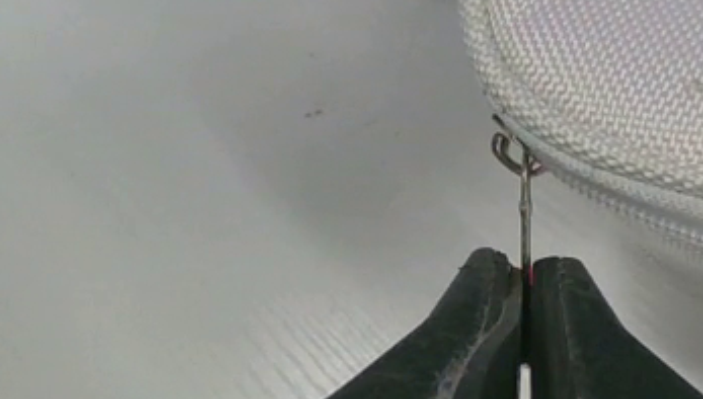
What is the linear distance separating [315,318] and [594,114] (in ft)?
0.441

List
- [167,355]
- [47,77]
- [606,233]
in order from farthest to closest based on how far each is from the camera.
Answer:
[47,77], [167,355], [606,233]

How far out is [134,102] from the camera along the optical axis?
28.6cm

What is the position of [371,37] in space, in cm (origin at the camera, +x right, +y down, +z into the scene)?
(0.7, -4.6, 25.5)

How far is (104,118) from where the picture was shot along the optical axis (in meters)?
0.290

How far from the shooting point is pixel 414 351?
10.0 cm

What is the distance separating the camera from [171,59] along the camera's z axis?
28.4cm

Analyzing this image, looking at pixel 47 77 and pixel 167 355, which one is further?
pixel 47 77

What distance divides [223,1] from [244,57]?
22 mm

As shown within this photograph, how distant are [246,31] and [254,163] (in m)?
0.043

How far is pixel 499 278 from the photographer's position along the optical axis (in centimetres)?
12.8

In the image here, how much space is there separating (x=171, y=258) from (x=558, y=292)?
16.8cm

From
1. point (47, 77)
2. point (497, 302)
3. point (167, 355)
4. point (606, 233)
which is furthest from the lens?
point (47, 77)

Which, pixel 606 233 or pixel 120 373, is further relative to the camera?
pixel 120 373

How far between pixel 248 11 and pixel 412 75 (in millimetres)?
61

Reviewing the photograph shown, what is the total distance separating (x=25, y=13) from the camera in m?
0.316

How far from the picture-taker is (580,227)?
214 mm

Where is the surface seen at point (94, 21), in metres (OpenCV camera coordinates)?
(-0.080, -0.057, 0.302)

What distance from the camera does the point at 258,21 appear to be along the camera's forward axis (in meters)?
0.274

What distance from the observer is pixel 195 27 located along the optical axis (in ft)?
0.930

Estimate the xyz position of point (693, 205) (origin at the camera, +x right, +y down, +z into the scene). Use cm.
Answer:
(4.8, 0.1, 11.5)

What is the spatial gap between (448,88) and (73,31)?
0.438 feet

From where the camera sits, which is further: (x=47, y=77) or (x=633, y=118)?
(x=47, y=77)
